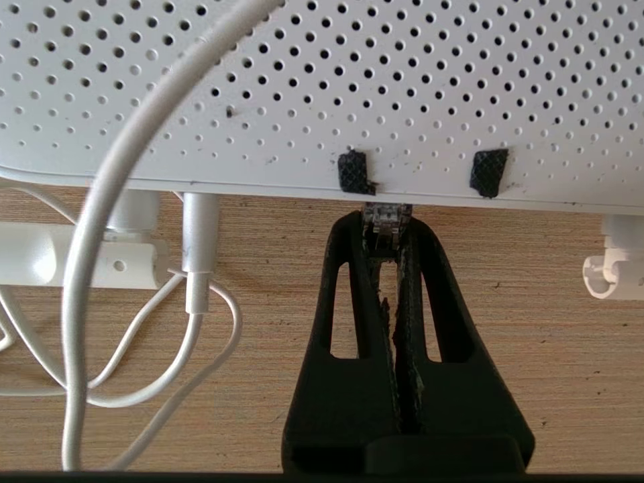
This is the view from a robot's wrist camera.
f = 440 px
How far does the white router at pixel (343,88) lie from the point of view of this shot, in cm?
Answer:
11.9cm, roughly.
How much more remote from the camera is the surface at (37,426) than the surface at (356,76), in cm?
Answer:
Close to 8.1cm.
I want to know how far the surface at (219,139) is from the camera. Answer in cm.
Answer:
Approximately 12.7cm.
